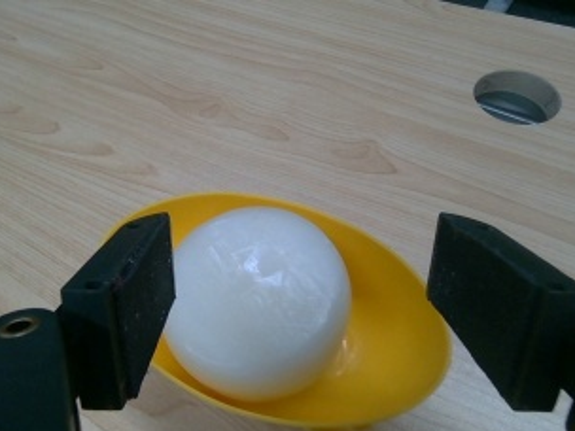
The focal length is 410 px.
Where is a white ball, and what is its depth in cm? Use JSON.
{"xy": [256, 326], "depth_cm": 12.5}
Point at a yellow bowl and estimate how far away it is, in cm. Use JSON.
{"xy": [386, 371], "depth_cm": 14.1}
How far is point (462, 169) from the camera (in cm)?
23.0
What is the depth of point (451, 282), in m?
0.09
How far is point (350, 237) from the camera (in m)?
0.15
